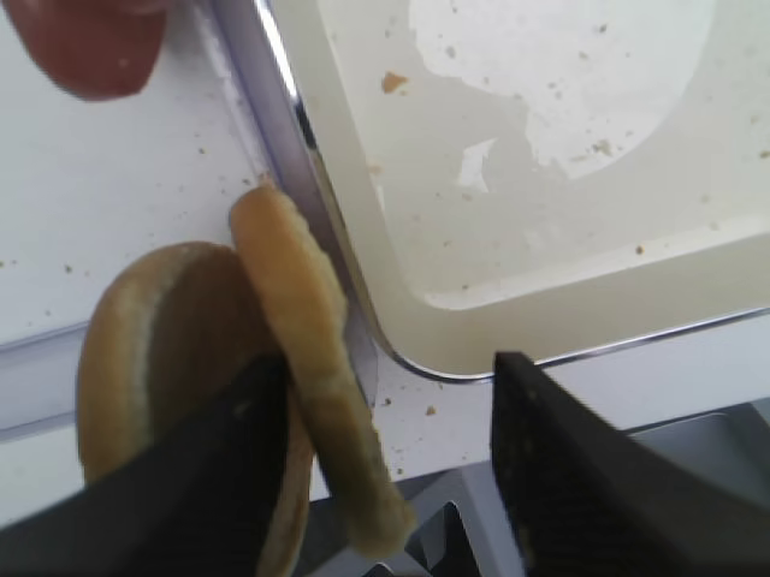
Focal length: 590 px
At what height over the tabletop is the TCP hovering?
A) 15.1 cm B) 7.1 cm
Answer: B
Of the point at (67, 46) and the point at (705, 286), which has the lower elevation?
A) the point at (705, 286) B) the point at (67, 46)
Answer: A
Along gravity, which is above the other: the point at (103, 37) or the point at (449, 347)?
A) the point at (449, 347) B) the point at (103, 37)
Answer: B
